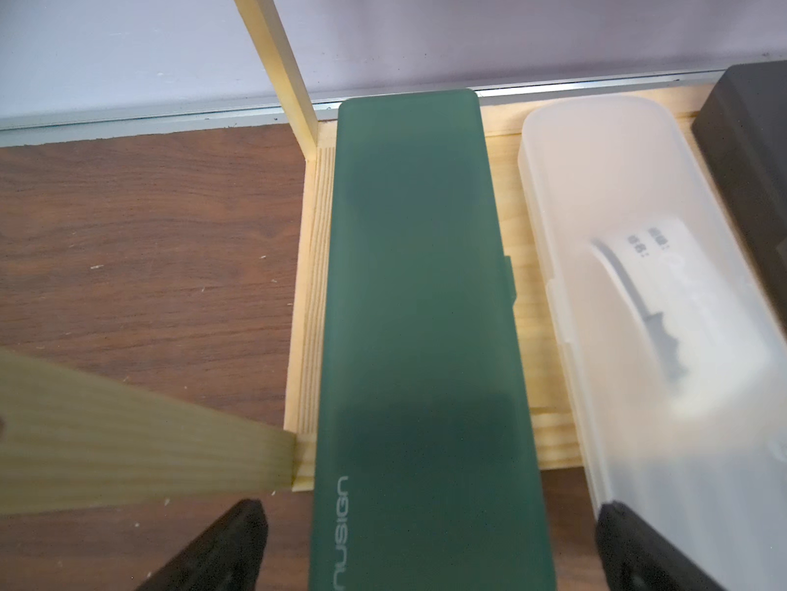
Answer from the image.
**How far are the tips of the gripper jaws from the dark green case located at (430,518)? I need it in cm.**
0.4

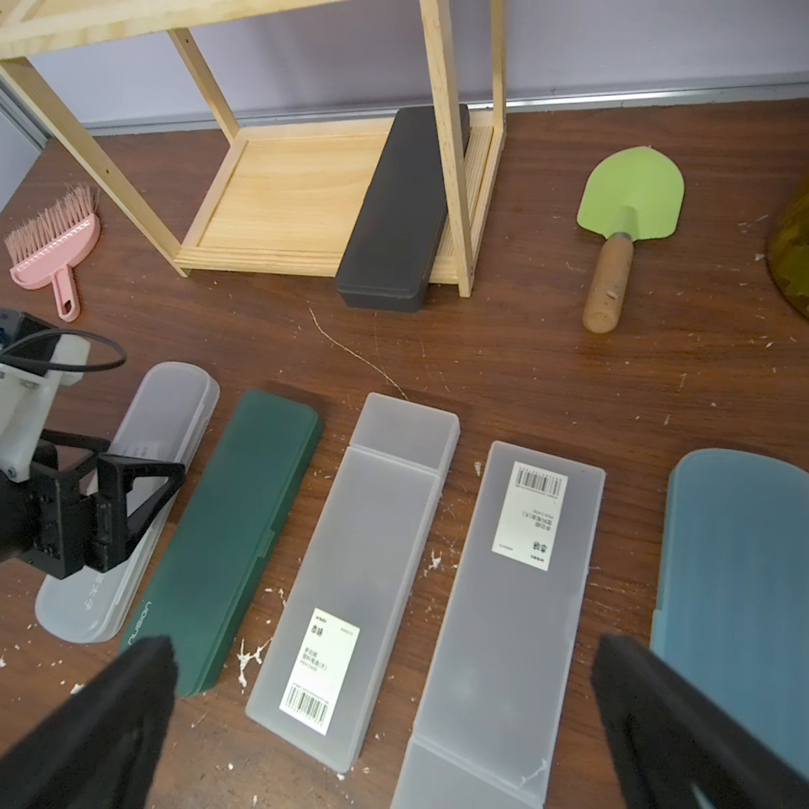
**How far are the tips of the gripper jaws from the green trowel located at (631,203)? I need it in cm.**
40.7

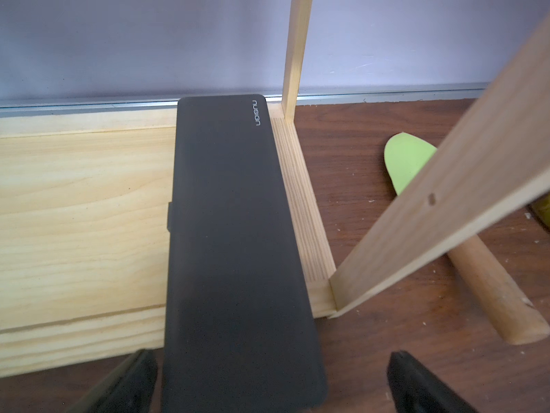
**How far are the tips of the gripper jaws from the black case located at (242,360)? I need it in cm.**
1.5

